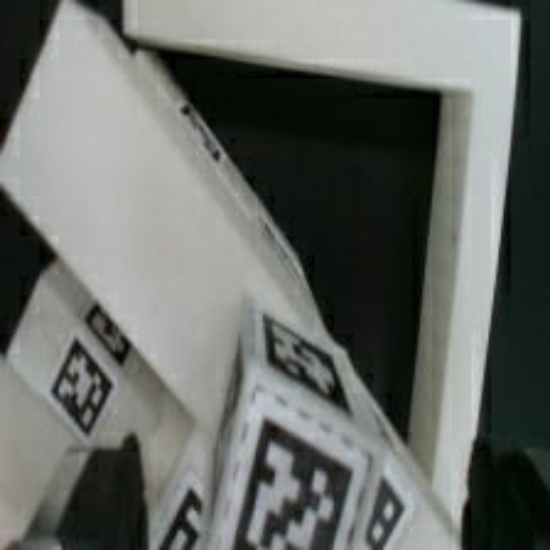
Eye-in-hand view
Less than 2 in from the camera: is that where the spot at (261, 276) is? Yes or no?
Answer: no
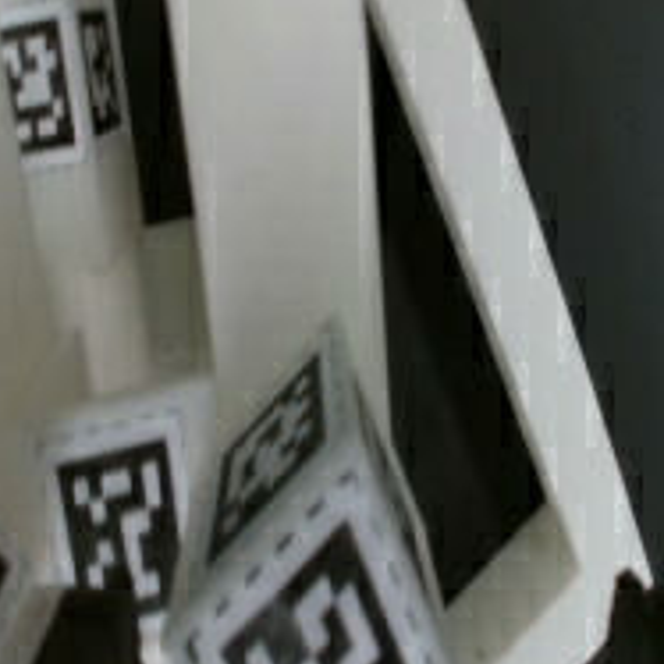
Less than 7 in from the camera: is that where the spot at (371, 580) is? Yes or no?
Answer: yes
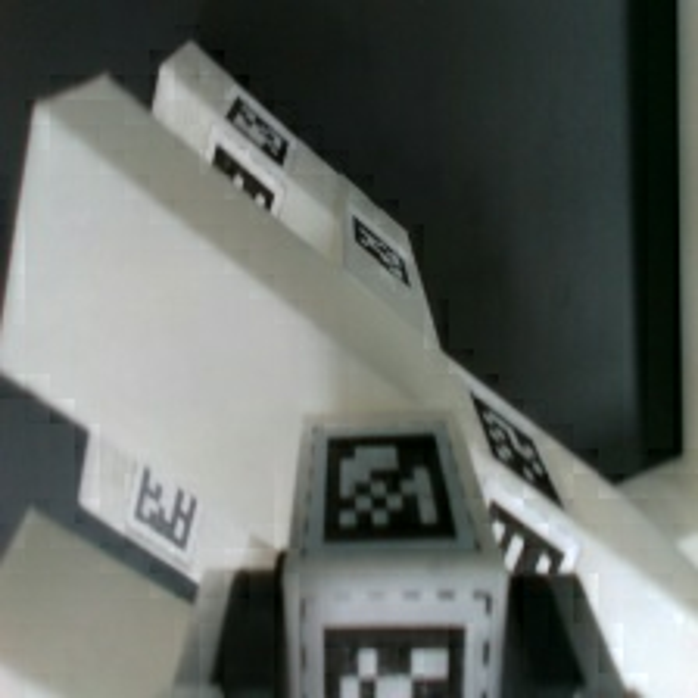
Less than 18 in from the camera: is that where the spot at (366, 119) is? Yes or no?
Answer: yes
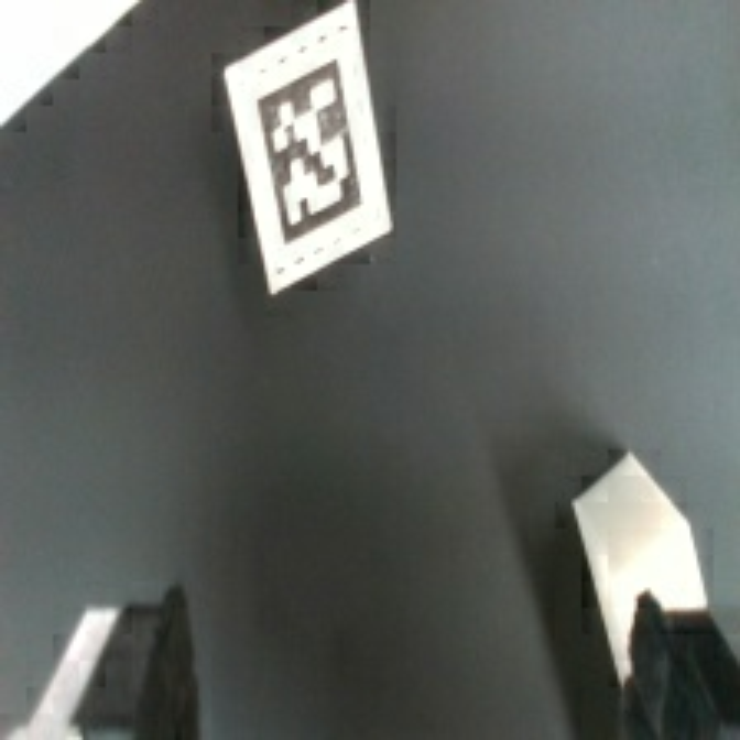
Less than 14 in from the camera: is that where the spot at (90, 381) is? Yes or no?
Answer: yes
